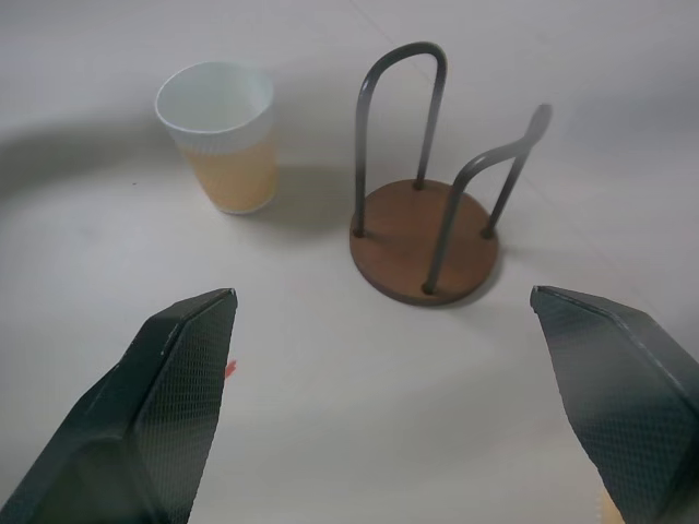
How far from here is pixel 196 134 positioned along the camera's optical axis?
10.28 inches

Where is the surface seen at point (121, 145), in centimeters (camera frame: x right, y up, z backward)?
(-19.0, 10.0, -36.8)

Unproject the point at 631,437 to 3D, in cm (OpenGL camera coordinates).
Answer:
(4.6, -2.8, -6.8)

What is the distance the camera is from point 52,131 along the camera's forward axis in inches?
14.83

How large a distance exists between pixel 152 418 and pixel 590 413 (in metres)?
0.07

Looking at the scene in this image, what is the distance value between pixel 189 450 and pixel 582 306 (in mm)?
76

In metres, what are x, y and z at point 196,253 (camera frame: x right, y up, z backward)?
(-0.107, 0.006, -0.311)

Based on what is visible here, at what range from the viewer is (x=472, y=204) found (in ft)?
1.05

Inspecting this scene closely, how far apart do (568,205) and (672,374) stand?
298 mm

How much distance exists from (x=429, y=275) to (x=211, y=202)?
178 mm

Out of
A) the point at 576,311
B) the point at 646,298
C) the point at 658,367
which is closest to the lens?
the point at 658,367

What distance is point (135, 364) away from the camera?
0.07m

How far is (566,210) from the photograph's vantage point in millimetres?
325

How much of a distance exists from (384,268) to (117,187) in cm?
22.4

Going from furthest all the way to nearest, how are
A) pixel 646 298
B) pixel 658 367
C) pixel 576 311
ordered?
1. pixel 646 298
2. pixel 576 311
3. pixel 658 367

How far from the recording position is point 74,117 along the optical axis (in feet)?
1.27

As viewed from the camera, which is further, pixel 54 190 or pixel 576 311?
pixel 54 190

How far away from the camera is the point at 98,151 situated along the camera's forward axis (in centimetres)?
36.5

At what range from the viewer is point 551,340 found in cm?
9.4

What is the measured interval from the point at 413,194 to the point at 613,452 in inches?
10.57

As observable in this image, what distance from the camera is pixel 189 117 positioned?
290mm

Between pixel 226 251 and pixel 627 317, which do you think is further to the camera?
pixel 226 251

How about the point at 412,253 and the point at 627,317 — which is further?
the point at 412,253
